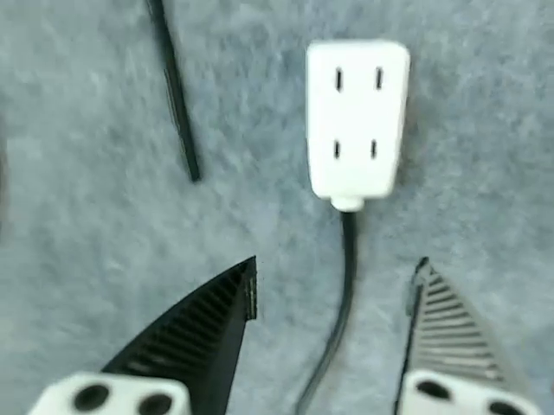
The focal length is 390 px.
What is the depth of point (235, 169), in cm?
14.9
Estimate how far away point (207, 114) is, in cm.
14.1
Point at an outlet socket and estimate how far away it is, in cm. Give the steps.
Position in the image: (357, 117)
Edges: (357, 40), (357, 210)
Apparent size = 210 − 40 = 170 px
Real size ≈ 5.7 cm
Depth = focal length × real size ÷ apparent size = 390 × 5.7 ÷ 170 = 13.1 cm
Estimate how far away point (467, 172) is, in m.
0.147
